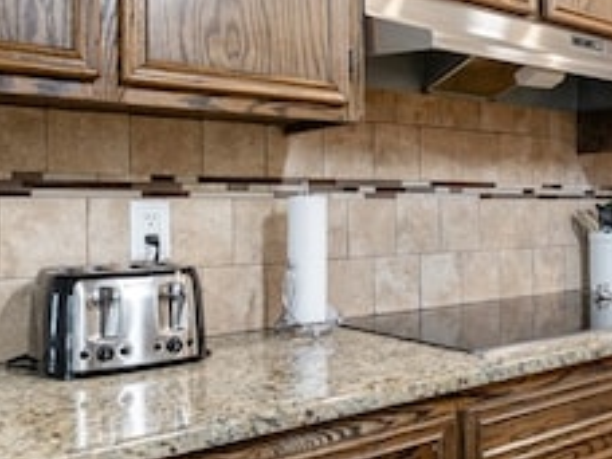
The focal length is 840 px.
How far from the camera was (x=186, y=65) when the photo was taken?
5.16 feet

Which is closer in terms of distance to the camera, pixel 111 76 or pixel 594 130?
pixel 111 76

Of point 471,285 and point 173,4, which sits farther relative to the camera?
point 471,285

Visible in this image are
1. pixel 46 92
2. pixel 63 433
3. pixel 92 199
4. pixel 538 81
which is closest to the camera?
pixel 63 433

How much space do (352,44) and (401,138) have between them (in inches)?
20.2

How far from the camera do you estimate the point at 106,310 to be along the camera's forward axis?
153 cm

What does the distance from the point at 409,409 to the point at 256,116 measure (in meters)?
0.66

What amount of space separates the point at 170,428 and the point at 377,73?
1.20 meters

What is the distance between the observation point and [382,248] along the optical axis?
2205mm

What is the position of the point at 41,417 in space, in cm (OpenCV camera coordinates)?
(-36, 26, 127)

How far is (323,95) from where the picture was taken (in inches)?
68.0

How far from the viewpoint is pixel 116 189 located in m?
1.81

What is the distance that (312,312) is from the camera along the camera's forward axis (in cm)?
192

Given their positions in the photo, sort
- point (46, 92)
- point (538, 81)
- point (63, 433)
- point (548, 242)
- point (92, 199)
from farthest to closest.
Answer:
point (548, 242) > point (538, 81) > point (92, 199) > point (46, 92) > point (63, 433)

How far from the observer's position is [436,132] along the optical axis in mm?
2314

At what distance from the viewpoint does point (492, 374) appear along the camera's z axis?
4.93ft

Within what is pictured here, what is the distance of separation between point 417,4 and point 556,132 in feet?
3.12

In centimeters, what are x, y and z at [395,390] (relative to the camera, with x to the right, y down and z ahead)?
(15, 26, 138)

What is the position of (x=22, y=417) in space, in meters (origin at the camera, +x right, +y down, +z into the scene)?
(-0.38, 0.26, 1.27)

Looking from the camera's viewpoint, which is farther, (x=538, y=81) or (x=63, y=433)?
(x=538, y=81)

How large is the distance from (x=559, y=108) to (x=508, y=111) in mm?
251

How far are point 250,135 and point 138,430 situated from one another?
37.3 inches

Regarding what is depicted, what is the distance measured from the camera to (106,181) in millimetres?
1801
